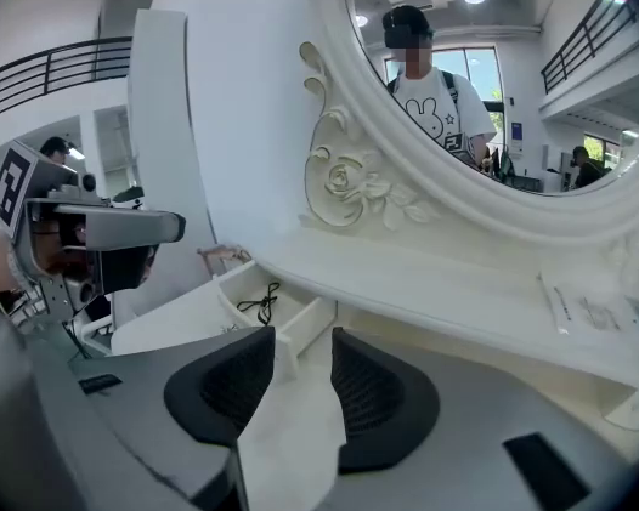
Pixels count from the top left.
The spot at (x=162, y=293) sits 68.3 cm from the camera.
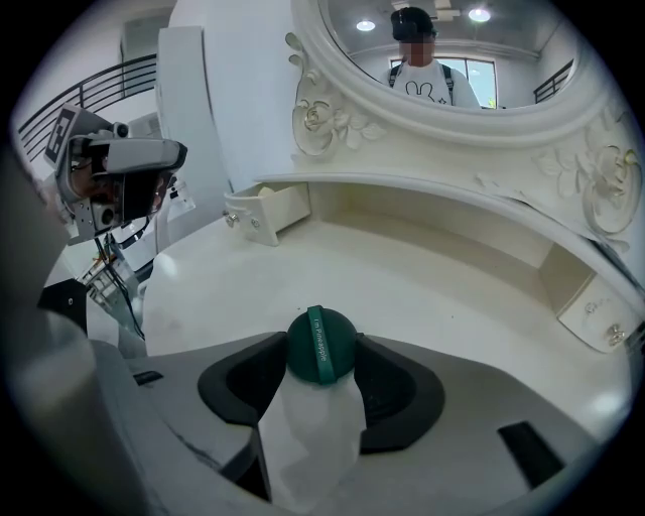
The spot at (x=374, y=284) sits 15.1 cm from the camera.
